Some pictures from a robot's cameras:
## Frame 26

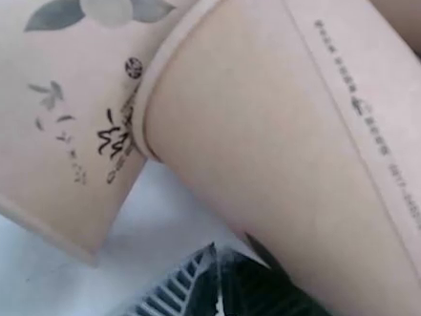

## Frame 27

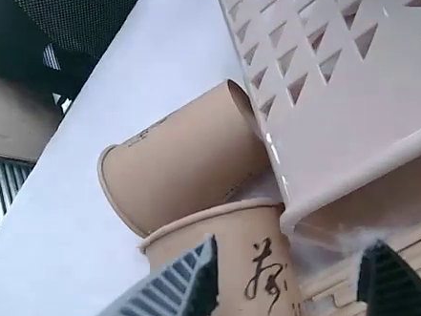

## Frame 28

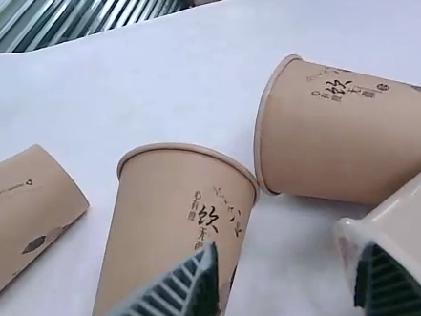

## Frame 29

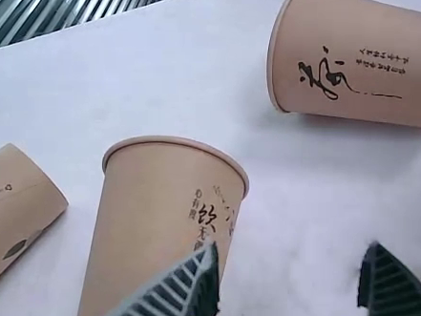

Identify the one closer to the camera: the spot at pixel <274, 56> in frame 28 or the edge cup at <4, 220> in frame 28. the edge cup at <4, 220> in frame 28
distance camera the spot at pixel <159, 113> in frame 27 36.7 cm
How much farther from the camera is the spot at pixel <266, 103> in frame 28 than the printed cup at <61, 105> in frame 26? 8.5 cm
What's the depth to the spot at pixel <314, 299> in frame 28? 20.2 cm
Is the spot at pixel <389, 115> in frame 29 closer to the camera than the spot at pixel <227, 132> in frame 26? no
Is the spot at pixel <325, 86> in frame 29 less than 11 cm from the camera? no
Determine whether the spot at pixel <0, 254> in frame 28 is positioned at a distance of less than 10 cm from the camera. no
